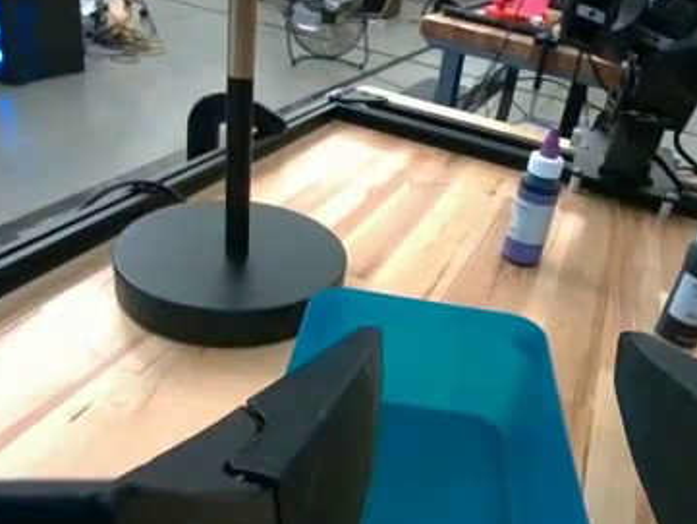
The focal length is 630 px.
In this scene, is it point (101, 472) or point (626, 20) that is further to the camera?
point (626, 20)

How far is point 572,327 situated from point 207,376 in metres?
0.259

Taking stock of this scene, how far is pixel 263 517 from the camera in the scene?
0.181ft

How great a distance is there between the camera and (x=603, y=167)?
698 millimetres

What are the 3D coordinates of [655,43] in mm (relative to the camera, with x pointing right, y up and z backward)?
(257, 184, -487)

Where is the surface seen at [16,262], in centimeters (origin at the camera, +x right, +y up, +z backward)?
(-20.4, 0.0, -42.8)

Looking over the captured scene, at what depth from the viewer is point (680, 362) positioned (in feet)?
0.277

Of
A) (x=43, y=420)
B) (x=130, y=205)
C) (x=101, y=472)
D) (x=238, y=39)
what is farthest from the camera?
(x=130, y=205)

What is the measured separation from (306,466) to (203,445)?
11 millimetres

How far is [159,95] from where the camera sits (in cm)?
373.7

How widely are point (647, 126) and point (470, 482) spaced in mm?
510

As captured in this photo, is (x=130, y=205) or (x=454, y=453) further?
(x=130, y=205)

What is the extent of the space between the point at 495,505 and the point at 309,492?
0.263 metres

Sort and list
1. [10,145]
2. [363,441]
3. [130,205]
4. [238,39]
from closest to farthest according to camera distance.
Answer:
[363,441]
[238,39]
[130,205]
[10,145]

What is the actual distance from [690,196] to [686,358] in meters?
0.678

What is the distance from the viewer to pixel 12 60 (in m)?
3.590

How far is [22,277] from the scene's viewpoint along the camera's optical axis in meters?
0.432

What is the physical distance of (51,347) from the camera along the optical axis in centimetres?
38.6

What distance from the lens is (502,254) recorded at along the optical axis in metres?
0.541

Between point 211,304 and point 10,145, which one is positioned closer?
point 211,304

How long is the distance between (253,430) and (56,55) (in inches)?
164.43

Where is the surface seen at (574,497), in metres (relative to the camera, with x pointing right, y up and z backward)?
(0.087, -0.091, -0.231)

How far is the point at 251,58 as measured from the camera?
1.243ft
